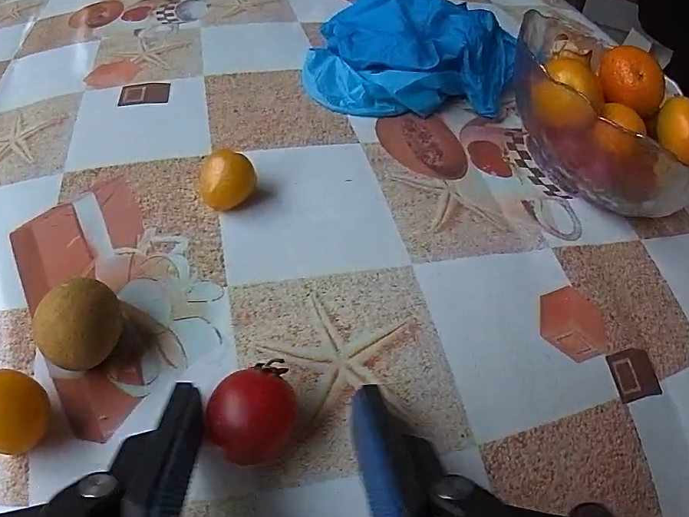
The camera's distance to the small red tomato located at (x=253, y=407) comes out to 0.107 m.
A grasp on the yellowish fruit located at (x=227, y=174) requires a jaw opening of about 0.020 m.
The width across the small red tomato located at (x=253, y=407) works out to 0.023 m.
